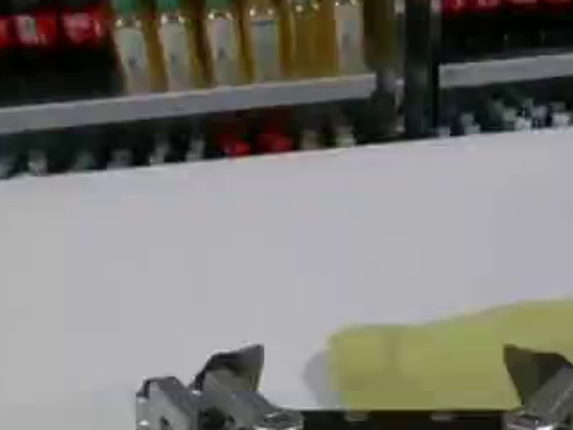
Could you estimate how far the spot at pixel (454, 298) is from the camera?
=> It's about 34.4 cm away.
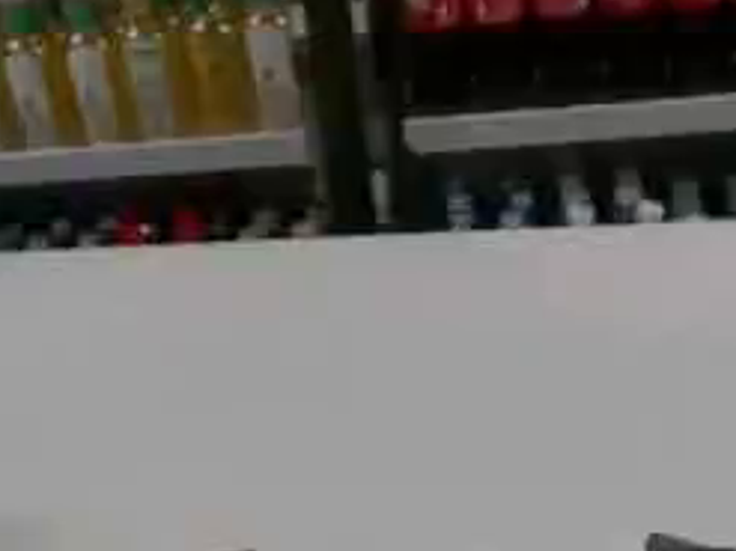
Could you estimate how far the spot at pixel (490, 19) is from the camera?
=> It's about 111.7 cm away.
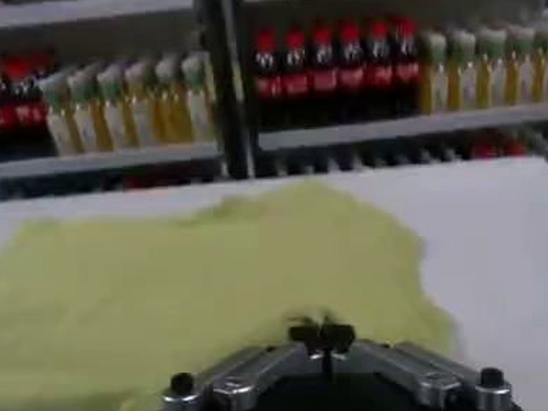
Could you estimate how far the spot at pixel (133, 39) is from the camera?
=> It's about 146.5 cm away.
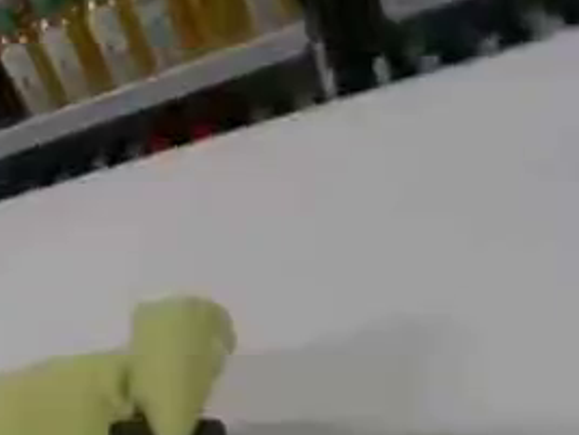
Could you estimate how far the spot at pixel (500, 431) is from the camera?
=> It's about 22.8 cm away.
